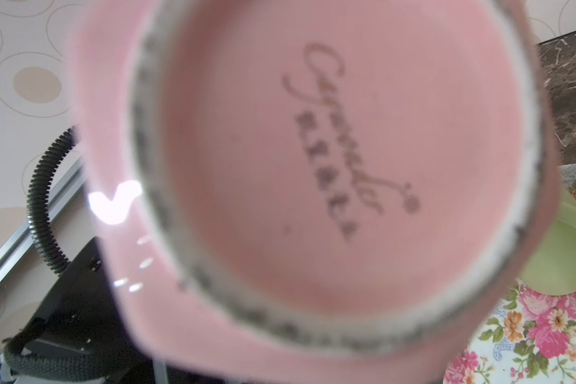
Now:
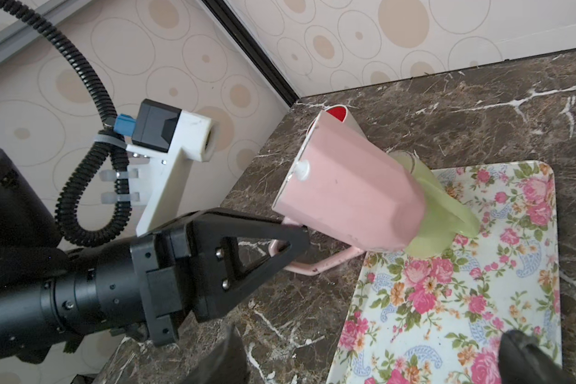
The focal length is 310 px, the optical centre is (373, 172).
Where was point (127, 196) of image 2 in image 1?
moved
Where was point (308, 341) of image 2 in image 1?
hidden
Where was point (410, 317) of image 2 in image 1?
[533, 360]
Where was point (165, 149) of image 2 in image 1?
moved
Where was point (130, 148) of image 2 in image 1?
moved
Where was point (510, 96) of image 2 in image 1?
out of view
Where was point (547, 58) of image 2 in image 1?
out of view
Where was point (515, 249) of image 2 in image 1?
out of view
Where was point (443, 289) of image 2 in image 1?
out of view
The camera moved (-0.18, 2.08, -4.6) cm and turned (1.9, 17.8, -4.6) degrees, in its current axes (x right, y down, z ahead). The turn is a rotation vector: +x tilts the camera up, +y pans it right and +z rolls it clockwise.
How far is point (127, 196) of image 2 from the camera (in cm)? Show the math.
Same point in image 1: it moved, so can't triangulate
Estimated depth ≈ 21.4 cm
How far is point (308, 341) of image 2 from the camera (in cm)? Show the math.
Same point in image 1: hidden, so can't triangulate
Estimated depth ≈ 38.2 cm
